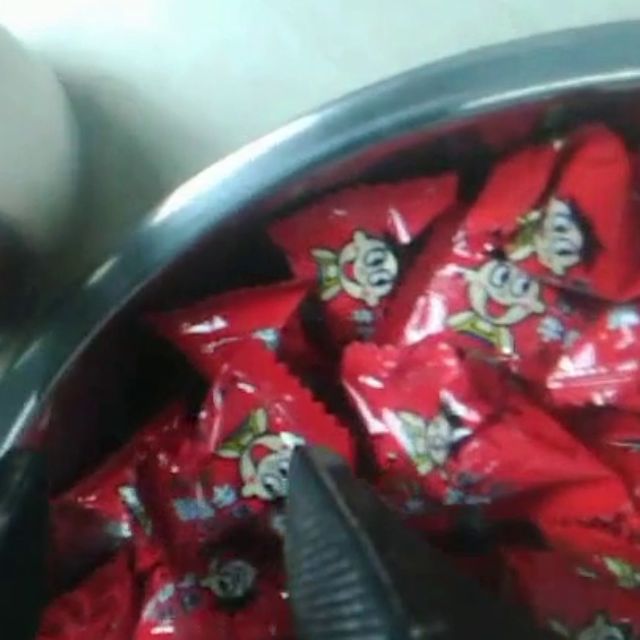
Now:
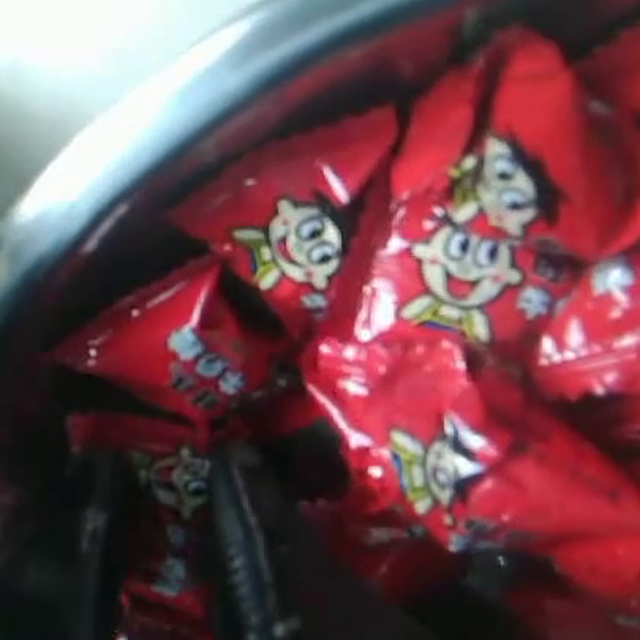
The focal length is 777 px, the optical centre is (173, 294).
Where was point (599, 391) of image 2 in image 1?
[599, 403]
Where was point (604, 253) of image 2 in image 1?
[620, 298]
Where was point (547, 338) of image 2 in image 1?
[565, 357]
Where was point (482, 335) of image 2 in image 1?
[506, 348]
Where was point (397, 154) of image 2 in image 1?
[470, 203]
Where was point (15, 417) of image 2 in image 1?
[111, 366]
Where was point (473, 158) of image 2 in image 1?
[537, 213]
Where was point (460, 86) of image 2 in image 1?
[535, 156]
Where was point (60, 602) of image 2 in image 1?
on the gripper
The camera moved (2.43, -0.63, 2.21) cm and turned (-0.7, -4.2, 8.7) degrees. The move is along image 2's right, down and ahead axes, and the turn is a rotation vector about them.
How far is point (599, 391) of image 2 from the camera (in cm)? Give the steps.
Same point in image 1: (599, 403)
Lens distortion: small
With the camera's turn undone = (599, 403) rotated by (0.7, 4.2, -8.7) degrees = (687, 325)
Parallax in x = 687 - 599 = 88 px
Pixels from centre = 687 - 173 = 514 px
Depth = (focal length * move right - pixels from centre * move ahead) / parallax = (777 * 2.43 - 514 * 2.21) / 88 = (1888.11 - 1135.94) / 88 = 752.17 / 88 = 8.5 cm
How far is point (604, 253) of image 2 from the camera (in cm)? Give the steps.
Same point in image 1: (620, 298)
Lens distortion: small
With the camera's turn undone = (620, 298) rotated by (0.7, 4.2, -8.7) degrees = (694, 213)
Parallax in x = 694 - 604 = 90 px
Pixels from centre = 694 - 173 = 521 px
Depth = (focal length * move right - pixels from centre * move ahead) / parallax = (777 * 2.43 - 521 * 2.21) / 90 = (1888.11 - 1151.41) / 90 = 736.7 / 90 = 8.2 cm
